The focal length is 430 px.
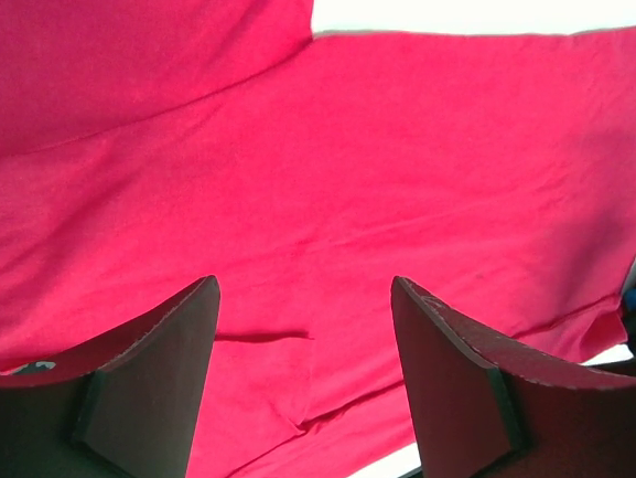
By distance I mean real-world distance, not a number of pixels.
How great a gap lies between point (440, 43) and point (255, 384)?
0.785 feet

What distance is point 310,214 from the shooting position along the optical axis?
0.250m

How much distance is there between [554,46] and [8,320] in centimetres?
35.3

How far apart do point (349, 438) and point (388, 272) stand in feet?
0.551

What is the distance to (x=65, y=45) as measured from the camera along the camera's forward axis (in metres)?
0.161

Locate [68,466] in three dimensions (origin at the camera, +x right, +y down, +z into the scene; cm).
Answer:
(-3.6, 3.3, 6.2)

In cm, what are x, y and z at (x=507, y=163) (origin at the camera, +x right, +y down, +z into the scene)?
(13.7, -5.4, 31.4)

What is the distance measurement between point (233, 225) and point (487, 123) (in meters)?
0.181

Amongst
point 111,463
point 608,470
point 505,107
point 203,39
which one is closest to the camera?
point 608,470

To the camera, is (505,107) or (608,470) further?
(505,107)

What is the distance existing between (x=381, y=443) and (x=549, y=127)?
0.304 m

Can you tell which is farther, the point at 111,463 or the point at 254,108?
the point at 254,108

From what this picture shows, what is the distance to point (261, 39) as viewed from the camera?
195 millimetres

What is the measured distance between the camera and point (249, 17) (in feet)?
0.619

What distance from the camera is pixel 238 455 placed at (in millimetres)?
315

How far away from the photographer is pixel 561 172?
0.349 metres

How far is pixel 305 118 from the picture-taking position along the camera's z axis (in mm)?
222

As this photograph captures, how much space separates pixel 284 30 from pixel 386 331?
0.227m

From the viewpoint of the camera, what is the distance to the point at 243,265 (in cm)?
24.4

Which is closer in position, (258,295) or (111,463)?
(111,463)

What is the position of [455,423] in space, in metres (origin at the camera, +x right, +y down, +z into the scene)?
(0.028, 0.037, 0.088)

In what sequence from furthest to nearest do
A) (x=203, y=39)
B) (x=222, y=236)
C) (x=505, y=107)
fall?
(x=505, y=107), (x=222, y=236), (x=203, y=39)

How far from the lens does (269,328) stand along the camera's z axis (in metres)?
0.274
